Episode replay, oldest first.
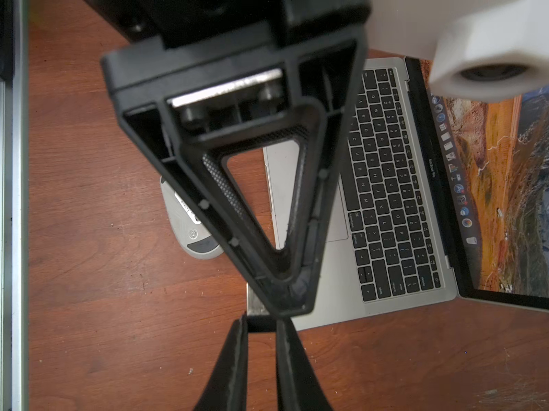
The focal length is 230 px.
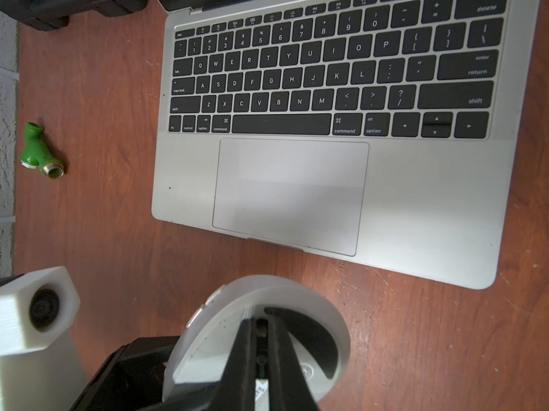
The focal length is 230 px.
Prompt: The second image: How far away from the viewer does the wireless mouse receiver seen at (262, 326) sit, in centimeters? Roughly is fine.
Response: 9 centimetres

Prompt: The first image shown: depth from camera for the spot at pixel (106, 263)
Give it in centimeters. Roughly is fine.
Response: 25 centimetres

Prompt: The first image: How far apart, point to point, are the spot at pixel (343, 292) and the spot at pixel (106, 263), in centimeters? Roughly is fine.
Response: 27 centimetres

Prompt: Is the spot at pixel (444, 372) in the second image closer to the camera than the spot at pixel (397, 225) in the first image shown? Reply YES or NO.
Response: YES

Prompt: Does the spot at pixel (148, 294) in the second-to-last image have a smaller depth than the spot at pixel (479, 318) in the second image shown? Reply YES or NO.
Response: NO

